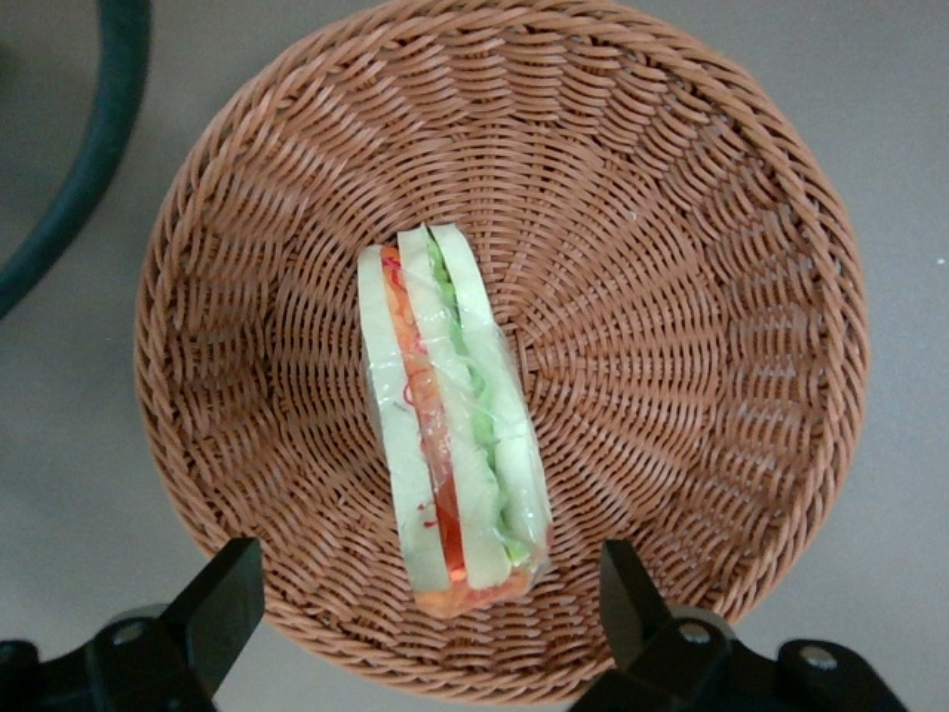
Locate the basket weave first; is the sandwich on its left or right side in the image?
left
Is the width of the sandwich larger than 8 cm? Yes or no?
no
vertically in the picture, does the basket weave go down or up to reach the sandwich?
down
